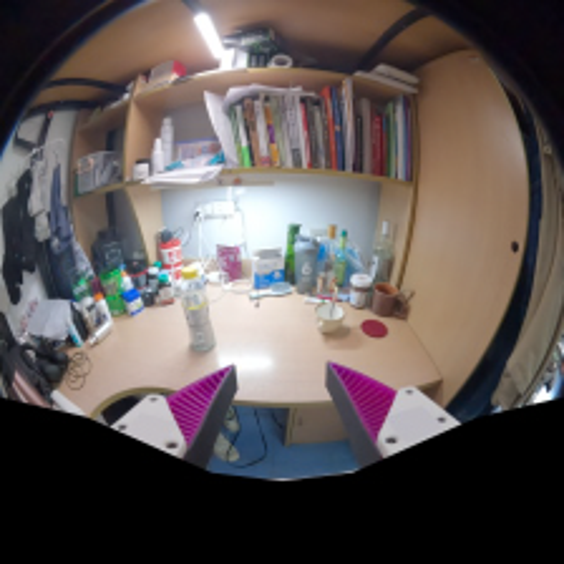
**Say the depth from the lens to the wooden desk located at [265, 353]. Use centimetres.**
~58.0 cm

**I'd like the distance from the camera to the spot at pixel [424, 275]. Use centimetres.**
~62.2 cm

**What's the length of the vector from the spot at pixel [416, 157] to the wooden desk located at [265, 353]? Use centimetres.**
~79.1 cm

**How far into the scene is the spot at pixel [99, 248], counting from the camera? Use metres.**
~0.696 m

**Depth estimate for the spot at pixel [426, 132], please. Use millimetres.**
~460 mm

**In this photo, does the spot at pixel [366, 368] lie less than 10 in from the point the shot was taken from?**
Nope

